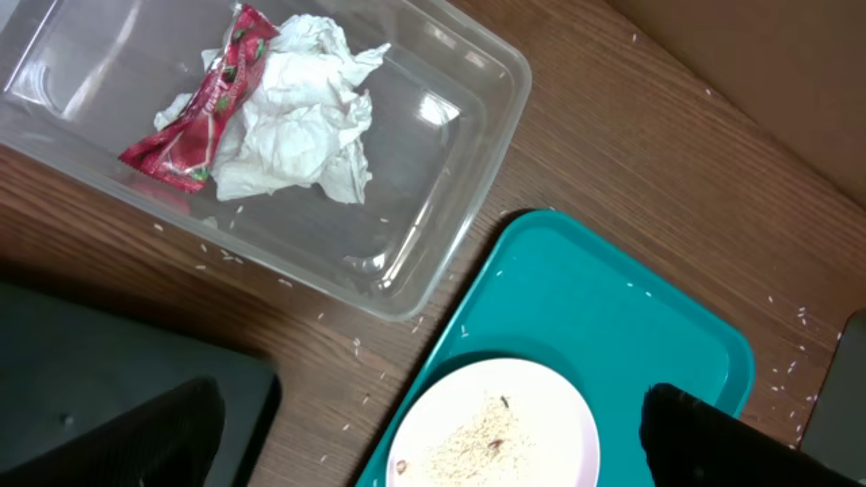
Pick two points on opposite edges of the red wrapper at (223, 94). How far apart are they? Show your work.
True size ~ 13.0 cm
Edge pixels: (155, 178), (277, 29)
Size in pixels = sqrt((277 - 155)**2 + (178 - 29)**2) = 193 px
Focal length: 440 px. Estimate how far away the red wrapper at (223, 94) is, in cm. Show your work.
Depth = focal length * true size / size in pixels = 440 * 13.0 / 193 = 29.6 cm
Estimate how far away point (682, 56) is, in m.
0.413
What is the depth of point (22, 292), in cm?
29.9
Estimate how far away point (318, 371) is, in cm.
35.0
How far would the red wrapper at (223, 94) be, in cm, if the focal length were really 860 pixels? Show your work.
Depth = focal length * true size / size in pixels = 860 * 13.0 / 193 = 57.9 cm
